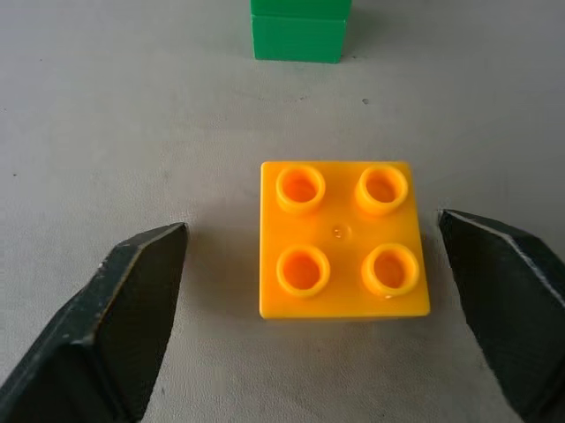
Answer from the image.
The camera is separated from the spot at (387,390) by 0.088 m.
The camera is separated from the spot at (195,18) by 0.135 m.
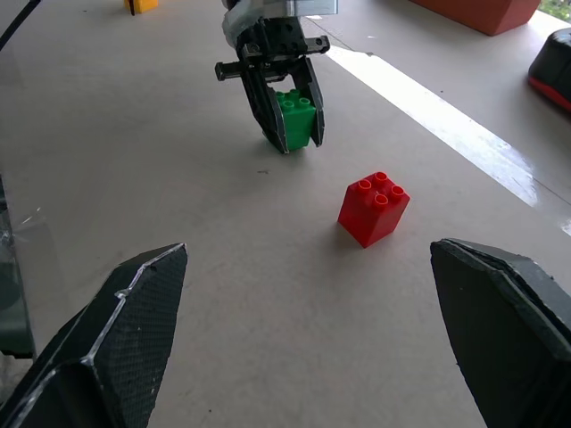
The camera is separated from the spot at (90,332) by 0.059 m.
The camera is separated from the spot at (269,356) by 0.193 m.
